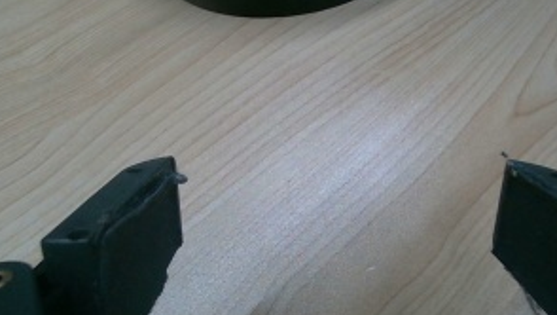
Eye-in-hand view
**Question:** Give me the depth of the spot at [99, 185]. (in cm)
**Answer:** 15.8

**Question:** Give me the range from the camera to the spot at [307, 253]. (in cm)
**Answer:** 13.3

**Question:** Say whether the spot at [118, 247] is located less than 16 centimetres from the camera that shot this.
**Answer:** yes

